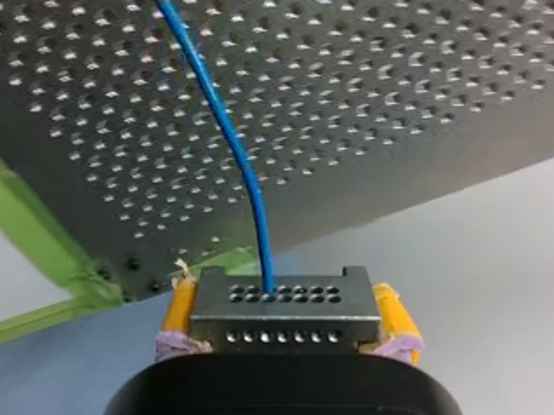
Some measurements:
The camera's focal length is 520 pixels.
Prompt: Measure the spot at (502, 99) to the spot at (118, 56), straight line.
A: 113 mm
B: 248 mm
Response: B

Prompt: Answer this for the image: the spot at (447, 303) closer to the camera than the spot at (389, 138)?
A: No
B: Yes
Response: A

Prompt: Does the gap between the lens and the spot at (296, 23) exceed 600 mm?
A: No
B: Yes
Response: A

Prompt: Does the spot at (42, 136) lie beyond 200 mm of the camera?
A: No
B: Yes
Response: B

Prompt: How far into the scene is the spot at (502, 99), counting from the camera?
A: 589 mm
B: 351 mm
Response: B

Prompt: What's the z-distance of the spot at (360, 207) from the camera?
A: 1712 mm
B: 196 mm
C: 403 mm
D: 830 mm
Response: C

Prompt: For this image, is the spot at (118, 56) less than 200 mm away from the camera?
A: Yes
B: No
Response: B

